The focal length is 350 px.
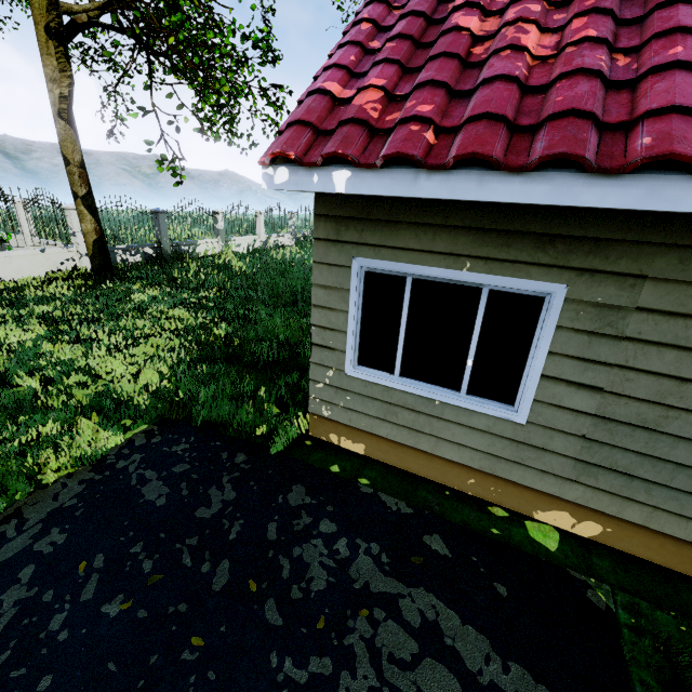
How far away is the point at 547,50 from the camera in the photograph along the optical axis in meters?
2.87

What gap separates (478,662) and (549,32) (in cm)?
509

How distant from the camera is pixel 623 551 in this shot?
360cm

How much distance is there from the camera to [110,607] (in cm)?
268

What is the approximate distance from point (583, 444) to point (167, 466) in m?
4.44

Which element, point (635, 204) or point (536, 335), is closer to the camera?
point (635, 204)

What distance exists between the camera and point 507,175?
8.06ft

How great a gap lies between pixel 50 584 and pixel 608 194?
5.07m

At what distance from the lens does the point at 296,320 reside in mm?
8648

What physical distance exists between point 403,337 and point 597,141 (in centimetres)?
220

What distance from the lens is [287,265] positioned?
13.8 meters

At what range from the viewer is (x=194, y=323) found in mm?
8141

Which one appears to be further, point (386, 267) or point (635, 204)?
point (386, 267)

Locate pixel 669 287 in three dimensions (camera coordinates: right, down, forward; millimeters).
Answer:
(2464, -448, 2633)

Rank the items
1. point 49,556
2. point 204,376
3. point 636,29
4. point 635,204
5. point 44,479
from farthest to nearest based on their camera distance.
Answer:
point 204,376, point 44,479, point 49,556, point 636,29, point 635,204

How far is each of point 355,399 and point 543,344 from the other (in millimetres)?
2137

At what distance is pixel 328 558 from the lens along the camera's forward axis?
124 inches

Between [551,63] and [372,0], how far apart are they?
8.08 feet

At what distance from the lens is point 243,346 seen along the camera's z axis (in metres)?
6.52

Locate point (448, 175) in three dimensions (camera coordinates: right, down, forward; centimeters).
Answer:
(77, -129, 262)

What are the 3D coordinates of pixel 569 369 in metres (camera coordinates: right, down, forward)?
(2.01, 0.21, 3.12)

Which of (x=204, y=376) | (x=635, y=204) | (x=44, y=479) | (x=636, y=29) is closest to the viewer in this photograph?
(x=635, y=204)

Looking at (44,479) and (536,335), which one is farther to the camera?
(44,479)
